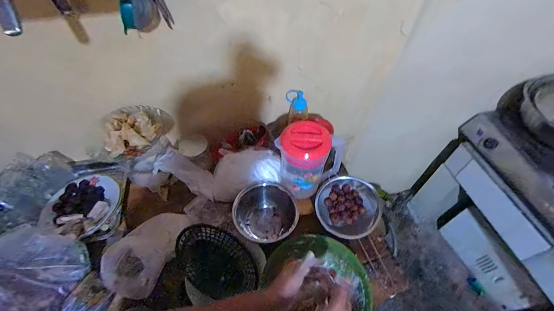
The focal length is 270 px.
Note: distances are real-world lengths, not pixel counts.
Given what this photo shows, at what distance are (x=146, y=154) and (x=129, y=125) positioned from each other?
0.205 m

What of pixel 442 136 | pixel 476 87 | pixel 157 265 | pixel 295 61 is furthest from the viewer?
pixel 442 136

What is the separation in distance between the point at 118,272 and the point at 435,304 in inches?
60.01

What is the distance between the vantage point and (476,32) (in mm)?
1340

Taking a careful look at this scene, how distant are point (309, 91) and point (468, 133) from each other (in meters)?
0.846

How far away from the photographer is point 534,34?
1.213 metres

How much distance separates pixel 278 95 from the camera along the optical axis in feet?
2.809

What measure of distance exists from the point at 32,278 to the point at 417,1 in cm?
116.5

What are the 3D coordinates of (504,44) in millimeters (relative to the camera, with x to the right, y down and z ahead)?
(1114, -544, 1302)

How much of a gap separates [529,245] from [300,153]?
1.046m

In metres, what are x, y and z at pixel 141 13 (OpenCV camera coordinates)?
(-0.269, -0.282, 0.527)

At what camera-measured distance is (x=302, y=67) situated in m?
0.792

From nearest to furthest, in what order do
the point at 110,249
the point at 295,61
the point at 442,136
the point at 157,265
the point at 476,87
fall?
the point at 110,249 → the point at 157,265 → the point at 295,61 → the point at 476,87 → the point at 442,136

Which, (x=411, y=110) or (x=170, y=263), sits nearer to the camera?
(x=170, y=263)

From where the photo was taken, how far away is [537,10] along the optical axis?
116.7cm

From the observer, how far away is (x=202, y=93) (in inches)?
30.24

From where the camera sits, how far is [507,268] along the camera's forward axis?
4.193 ft

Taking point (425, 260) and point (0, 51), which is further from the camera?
point (425, 260)

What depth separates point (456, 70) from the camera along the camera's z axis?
145.1 centimetres

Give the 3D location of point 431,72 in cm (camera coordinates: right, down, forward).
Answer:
(88.1, -47.2, 151.0)

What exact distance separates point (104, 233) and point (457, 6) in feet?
5.795

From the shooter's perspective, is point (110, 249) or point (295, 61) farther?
point (295, 61)

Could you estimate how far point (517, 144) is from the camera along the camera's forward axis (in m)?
1.053
